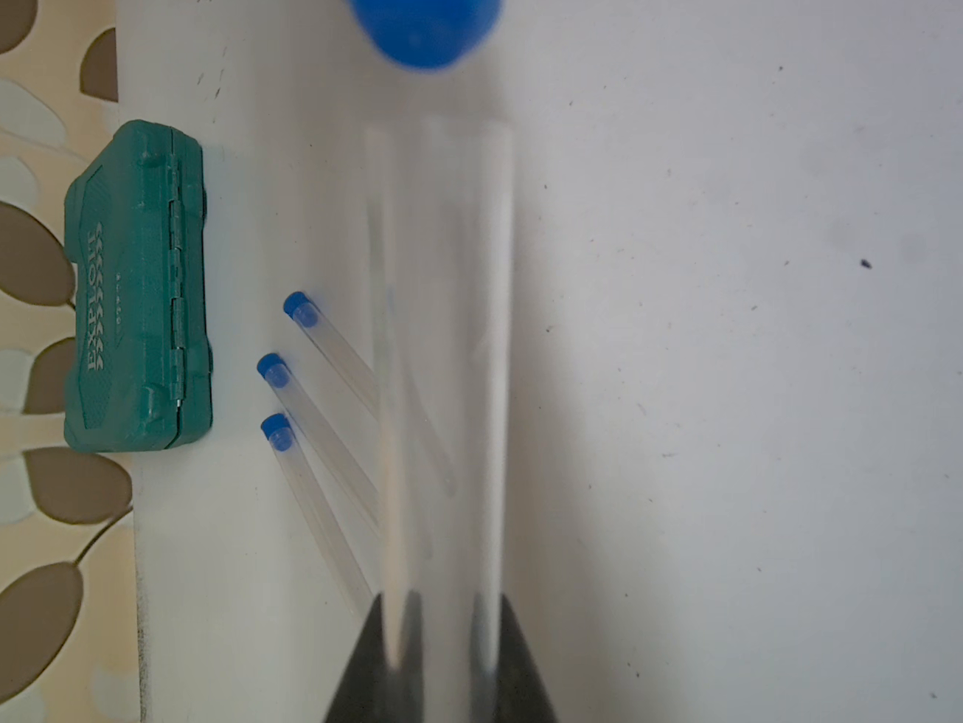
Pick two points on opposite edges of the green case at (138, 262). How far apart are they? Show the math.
Physical size ≈ 23.5 cm
Endpoints: (138, 120), (138, 450)
Size in pixels = 450 - 120 = 330 px
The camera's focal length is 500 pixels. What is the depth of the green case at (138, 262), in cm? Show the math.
Depth = focal length × physical size / size in pixels = 500 × 23.5 / 330 = 35.6 cm
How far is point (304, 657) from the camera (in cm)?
31.2
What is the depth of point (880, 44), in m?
0.148
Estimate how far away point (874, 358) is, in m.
0.146
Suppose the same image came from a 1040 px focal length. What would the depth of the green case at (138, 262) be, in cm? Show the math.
Depth = focal length × physical size / size in pixels = 1040 × 23.5 / 330 = 74.1 cm
